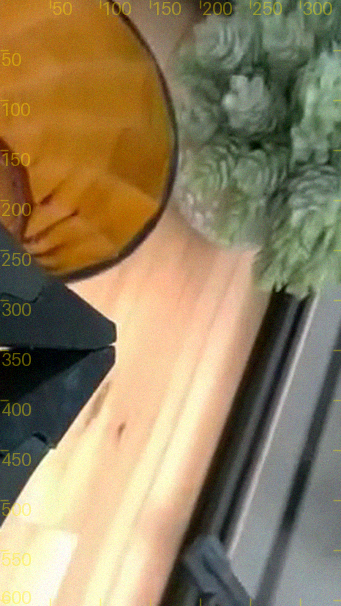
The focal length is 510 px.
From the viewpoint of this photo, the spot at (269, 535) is 1426 millimeters away.
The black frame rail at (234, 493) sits 297 millimeters from the camera.
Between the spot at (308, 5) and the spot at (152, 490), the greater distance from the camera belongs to the spot at (152, 490).
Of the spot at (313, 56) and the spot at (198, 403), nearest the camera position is the spot at (313, 56).
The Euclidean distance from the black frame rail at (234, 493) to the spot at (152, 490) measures 49 millimeters.
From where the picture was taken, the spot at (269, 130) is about 210 millimeters away.
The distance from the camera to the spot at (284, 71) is 200 millimeters.
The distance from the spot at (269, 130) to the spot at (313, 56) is 34 millimeters.
